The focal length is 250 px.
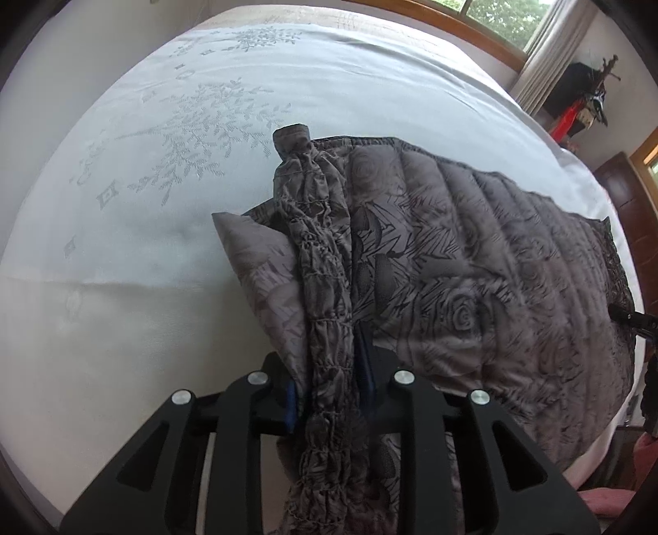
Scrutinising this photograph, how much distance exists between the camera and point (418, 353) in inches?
4.31

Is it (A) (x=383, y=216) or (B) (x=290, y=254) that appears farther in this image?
(A) (x=383, y=216)

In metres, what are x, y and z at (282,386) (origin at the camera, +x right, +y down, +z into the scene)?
(-0.016, 0.038, 0.076)

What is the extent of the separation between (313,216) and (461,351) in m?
0.10

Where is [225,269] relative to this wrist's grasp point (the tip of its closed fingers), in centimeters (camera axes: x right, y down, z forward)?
(-5.8, -3.5, 0.1)

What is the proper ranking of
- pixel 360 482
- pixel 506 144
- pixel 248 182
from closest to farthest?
pixel 360 482
pixel 248 182
pixel 506 144

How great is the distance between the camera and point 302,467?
7.5 cm

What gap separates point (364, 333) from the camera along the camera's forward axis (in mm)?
98

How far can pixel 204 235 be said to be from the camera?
13.7cm

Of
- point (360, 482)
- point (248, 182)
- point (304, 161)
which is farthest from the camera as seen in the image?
point (248, 182)

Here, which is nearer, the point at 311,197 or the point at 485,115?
the point at 311,197

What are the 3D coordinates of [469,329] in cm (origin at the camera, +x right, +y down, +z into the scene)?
(7.1, 3.0, 11.3)

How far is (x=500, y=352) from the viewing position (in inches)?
4.33

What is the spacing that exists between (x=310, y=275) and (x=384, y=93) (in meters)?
0.27

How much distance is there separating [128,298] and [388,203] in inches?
6.29

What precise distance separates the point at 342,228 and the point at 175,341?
103 millimetres

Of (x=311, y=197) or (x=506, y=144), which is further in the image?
(x=506, y=144)

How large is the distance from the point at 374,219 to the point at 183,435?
0.395ft

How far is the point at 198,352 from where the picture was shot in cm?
11.2

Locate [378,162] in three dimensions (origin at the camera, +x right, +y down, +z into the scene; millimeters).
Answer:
(28, -64, 140)

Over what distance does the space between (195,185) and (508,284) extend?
21.2 centimetres

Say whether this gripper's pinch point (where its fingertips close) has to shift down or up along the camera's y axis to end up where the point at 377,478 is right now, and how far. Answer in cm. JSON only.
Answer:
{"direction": "down", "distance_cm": 5.3}

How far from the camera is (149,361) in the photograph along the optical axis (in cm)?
10.4

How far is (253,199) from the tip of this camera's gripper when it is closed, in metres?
0.10

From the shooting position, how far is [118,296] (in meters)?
0.11

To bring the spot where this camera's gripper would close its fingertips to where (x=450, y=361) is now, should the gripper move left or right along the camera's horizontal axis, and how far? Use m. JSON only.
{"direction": "right", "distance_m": 0.058}

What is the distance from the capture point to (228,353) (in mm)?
115
